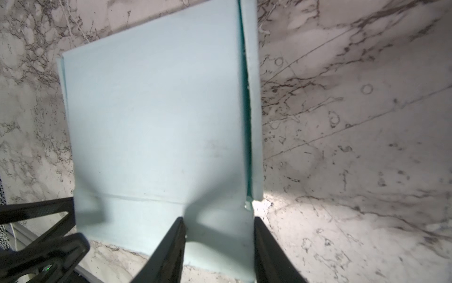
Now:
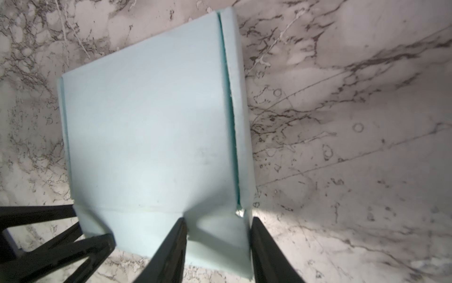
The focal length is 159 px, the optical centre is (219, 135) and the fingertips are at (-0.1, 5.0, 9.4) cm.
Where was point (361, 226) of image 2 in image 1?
[371, 192]
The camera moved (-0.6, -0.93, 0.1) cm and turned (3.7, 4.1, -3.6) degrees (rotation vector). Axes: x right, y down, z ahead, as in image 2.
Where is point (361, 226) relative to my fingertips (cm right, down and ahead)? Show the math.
Match in image 1: (371, 192)
Lens distortion: small, but non-square pixels can throw off triangulation
Depth ≈ 10.2 cm
Right of the camera ≈ 9.1 cm
Down from the camera ≈ 5.4 cm
Offset = (right, down, depth) − fingertips = (9.1, 5.4, 10.2) − (-0.1, 5.0, 9.4) = (9.2, 0.4, 0.8) cm
Between the fingers? no
